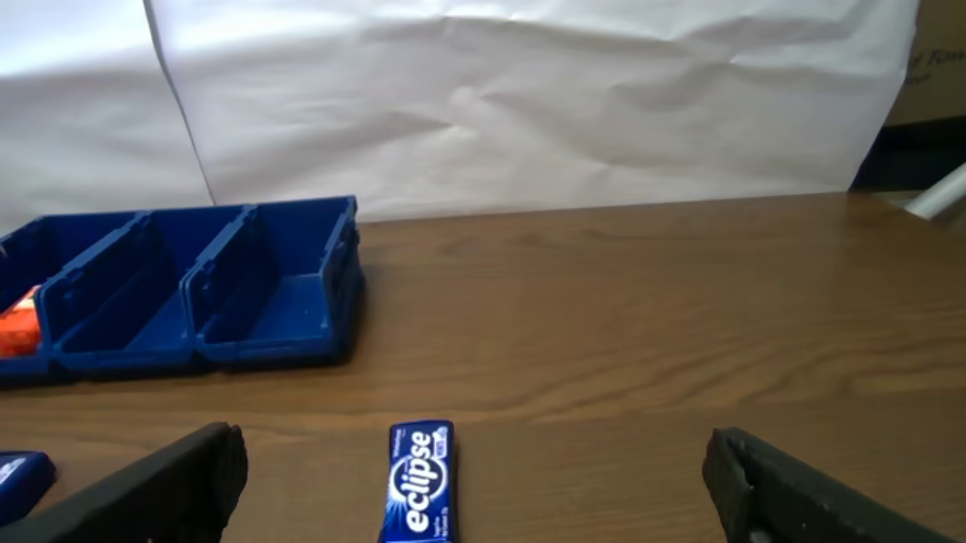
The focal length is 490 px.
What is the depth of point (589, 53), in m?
0.518
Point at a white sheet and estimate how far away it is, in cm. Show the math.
Position in the image: (498, 106)
Opposite edges: (187, 110), (889, 110)
Size in pixels = 889 - 187 = 702 px
Real size: about 79.3 cm
Distance from the camera = focal length * real size / size in pixels = 490 * 79.3 / 702 = 55.4 cm
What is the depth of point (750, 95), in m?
0.546
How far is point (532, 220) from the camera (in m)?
0.569
